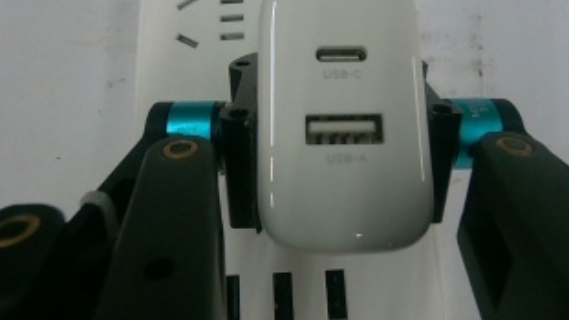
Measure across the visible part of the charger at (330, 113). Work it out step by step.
True span ≈ 3.2 cm
Opposite edges: (260, 113), (425, 113)
Apparent span = 425 − 260 = 165 px
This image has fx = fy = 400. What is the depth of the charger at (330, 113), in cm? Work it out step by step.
Distance from the camera = focal length × true span ÷ apparent span = 400 × 3.2 ÷ 165 = 7.8 cm
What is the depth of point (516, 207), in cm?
6.0
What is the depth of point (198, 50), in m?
0.124
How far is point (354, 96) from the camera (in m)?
0.078
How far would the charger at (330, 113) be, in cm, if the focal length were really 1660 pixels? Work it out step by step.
Distance from the camera = focal length × true span ÷ apparent span = 1660 × 3.2 ÷ 165 = 32.2 cm
